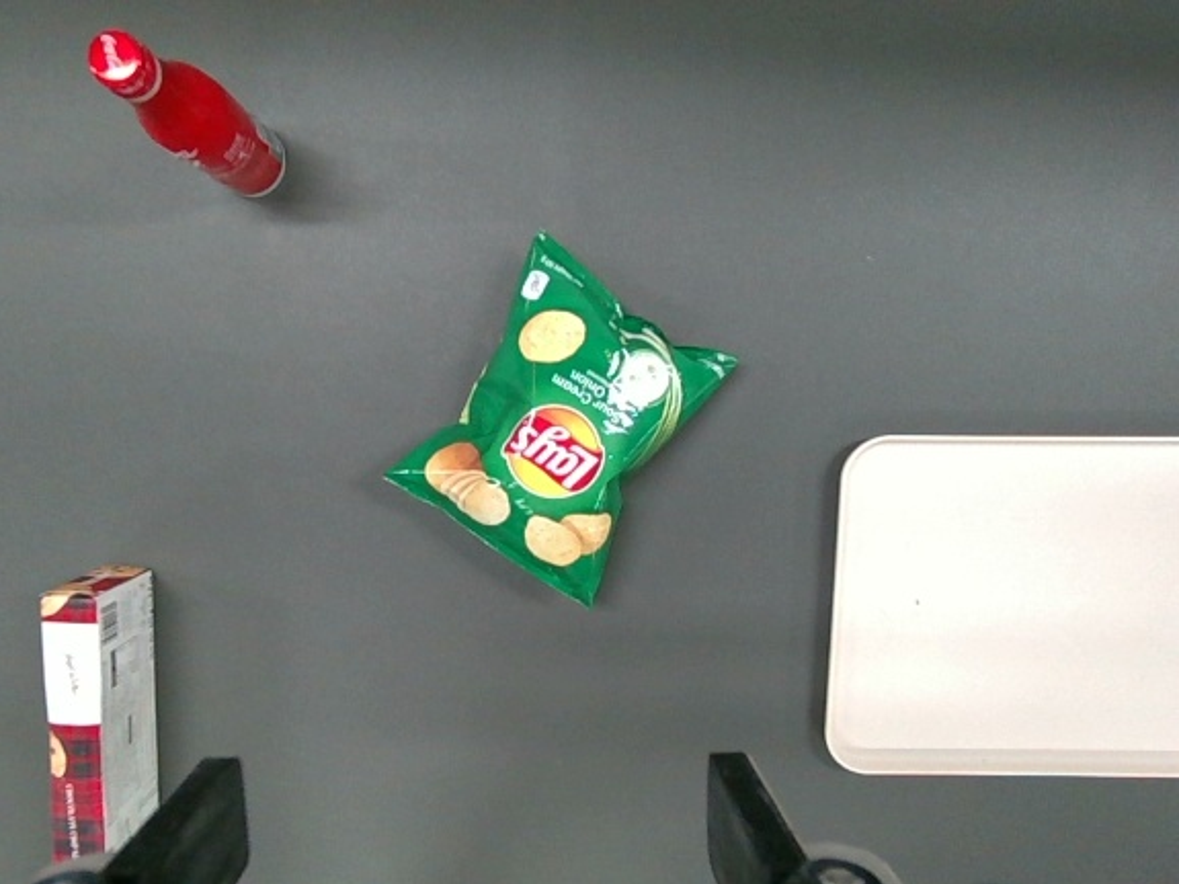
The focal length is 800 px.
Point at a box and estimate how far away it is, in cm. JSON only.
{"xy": [97, 620], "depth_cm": 54.8}
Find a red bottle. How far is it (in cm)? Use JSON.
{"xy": [191, 117], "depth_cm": 45.5}
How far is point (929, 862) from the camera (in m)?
0.638
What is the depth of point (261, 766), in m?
0.641
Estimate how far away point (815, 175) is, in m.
0.567
